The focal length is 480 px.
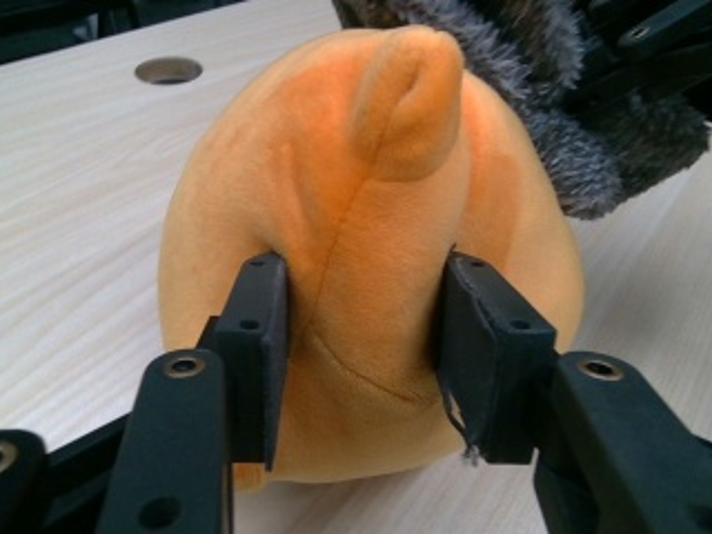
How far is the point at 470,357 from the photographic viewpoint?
0.281 feet

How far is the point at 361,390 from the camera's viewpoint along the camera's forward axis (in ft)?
0.322

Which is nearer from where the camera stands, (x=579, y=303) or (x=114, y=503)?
(x=114, y=503)

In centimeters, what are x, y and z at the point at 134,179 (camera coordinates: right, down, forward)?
(-12.3, -4.9, 25.9)

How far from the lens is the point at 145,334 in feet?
0.621

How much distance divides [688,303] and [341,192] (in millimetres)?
210

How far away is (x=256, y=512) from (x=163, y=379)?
104mm

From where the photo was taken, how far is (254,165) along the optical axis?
0.333 ft

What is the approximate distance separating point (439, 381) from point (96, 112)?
11.97 inches

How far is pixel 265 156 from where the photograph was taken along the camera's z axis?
0.099m

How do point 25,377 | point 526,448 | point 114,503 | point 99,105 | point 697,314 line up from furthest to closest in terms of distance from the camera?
point 99,105, point 697,314, point 25,377, point 526,448, point 114,503

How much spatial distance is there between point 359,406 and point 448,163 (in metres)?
0.056

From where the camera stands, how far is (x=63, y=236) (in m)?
0.222

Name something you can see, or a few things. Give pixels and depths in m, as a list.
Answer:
- plush (372, 223): 0.107 m

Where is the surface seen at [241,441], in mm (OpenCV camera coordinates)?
(-19, 28, 77)

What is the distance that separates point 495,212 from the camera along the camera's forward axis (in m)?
0.112

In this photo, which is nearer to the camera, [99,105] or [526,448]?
[526,448]

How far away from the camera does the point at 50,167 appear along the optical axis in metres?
0.258
